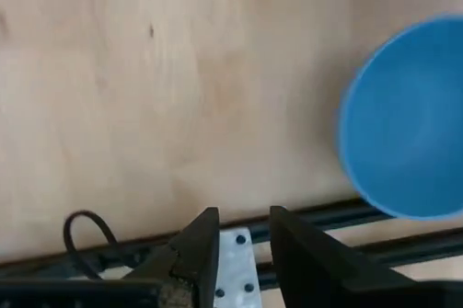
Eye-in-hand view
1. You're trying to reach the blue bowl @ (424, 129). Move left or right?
Right for the blue bowl @ (424, 129).
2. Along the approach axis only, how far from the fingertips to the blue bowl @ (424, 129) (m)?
Still 0.176 m.
